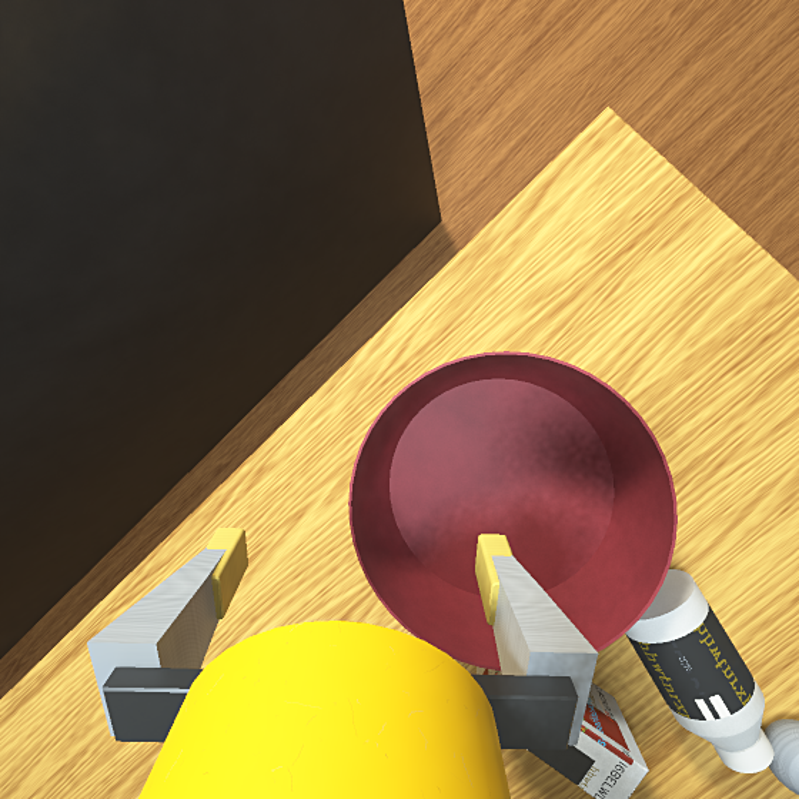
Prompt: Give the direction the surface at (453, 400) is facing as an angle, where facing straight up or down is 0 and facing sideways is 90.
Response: Roughly 0 deg

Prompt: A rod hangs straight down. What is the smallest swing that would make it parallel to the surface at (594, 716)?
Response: Roughly 0 deg

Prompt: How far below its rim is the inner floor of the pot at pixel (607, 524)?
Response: Roughly 6 cm

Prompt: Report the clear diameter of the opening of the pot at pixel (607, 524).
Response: Roughly 18 cm

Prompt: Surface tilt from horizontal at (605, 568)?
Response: Roughly 74 deg

